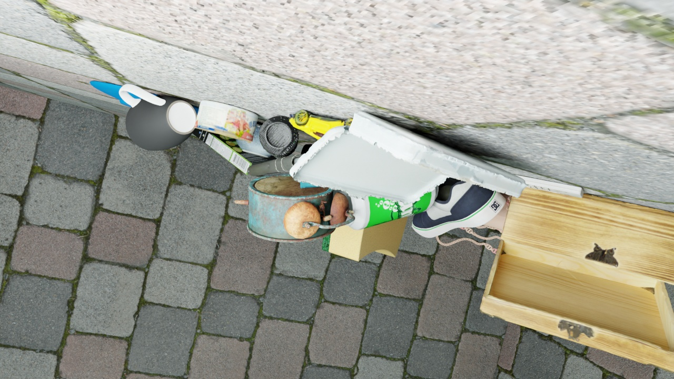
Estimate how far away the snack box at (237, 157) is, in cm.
92.3
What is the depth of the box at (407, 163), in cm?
50.9
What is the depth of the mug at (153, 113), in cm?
74.0
